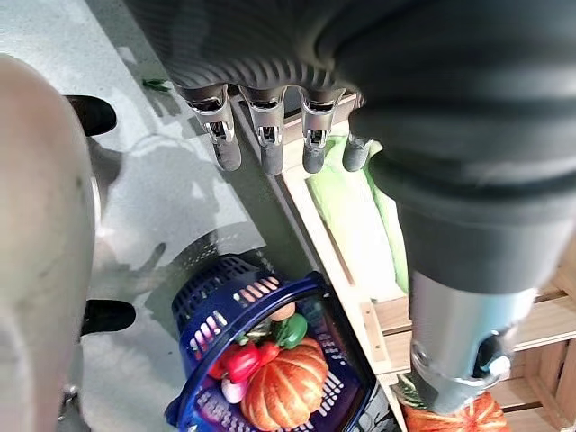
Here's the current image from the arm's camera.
**Out of point 535,49 and point 119,130, which one is the farther away?**
Point 119,130

**Is the distance from the camera to point 248,389 greater than the distance to point 475,236?**
Yes

**What's the distance to point 152,41 from the camera position? No need to be exact.**
0.07 metres

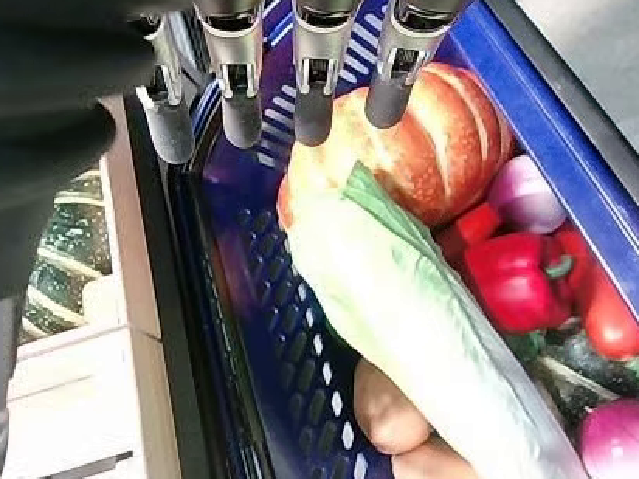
**Out of point 385,454 and point 28,233, which one is the farther away?**
Point 385,454

**Is the distance from the camera to point 538,352 greater than the distance to point 36,194?**
Yes

**What's the distance to point 497,273 from the camera position? No need to be exact.**
0.45 metres

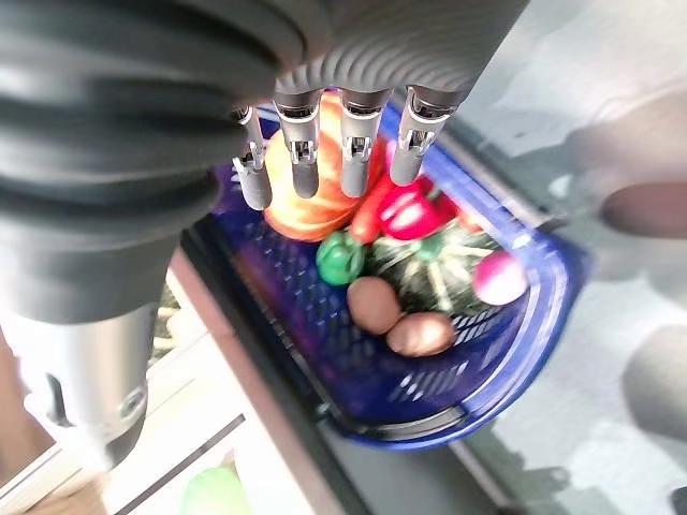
**Out of point 566,285 and point 259,364, which one is the farther away?**
Point 259,364

**Is the distance from the camera to point 463,34 greater than the distance to point 612,163?**
No

**What's the distance to point 356,354 from the camera position? No need to be exact.**
0.50 metres

